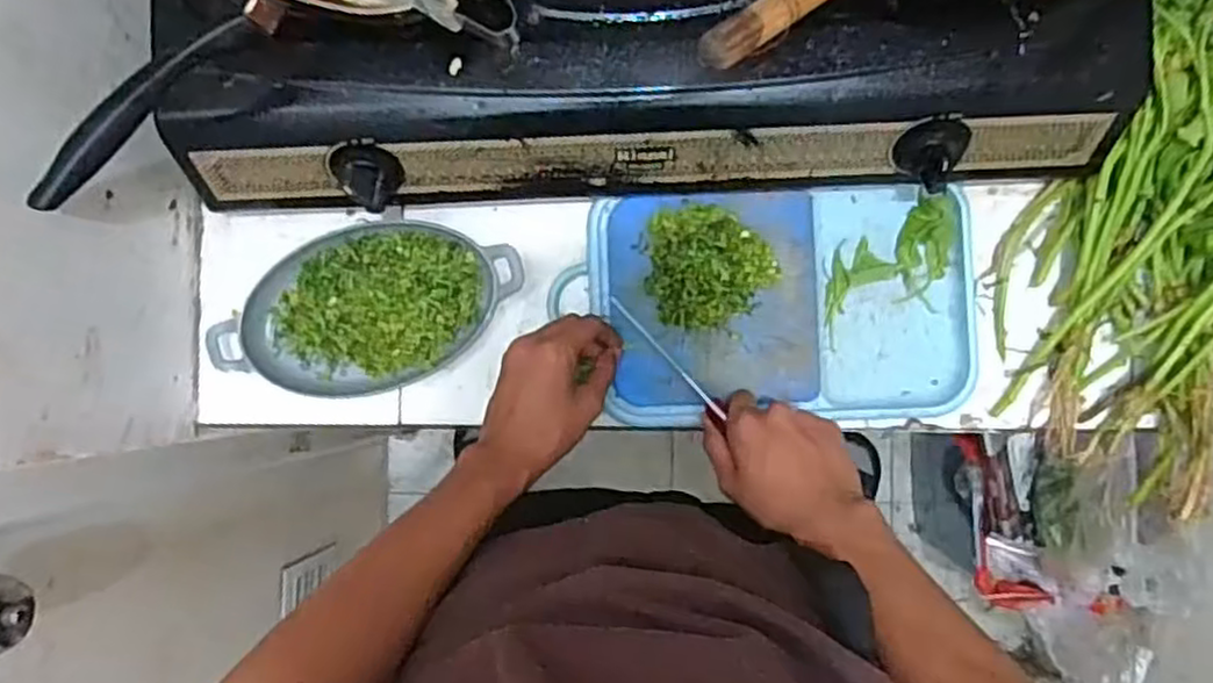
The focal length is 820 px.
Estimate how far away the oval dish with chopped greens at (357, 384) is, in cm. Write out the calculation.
Edges: (208, 358), (519, 255)
True span: about 26.9 cm
Apparent span = sqrt((519 - 208)^2 + (358 - 255)^2) = 328 px
Distance from the camera = focal length * true span / apparent span = 820 * 26.9 / 328 = 67.2 cm
